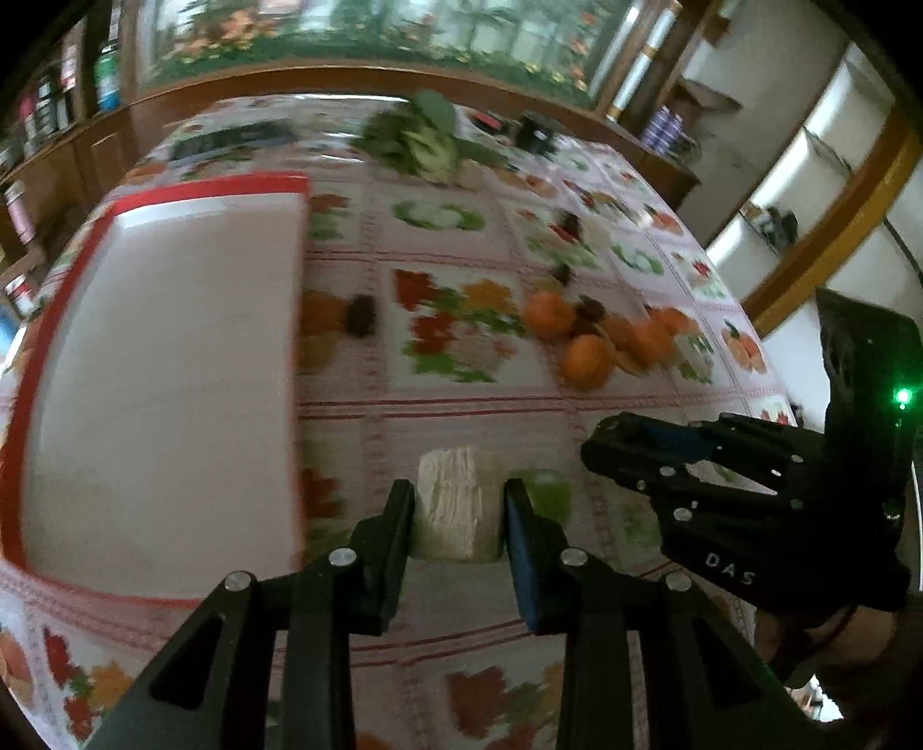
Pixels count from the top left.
What does the white chunk seen at 460,483 measure across? Measure in mm.

It measures about 26 mm.

Camera-to-white chunk seen at 460,483 range? Measure in mm.

Estimated at 106 mm.

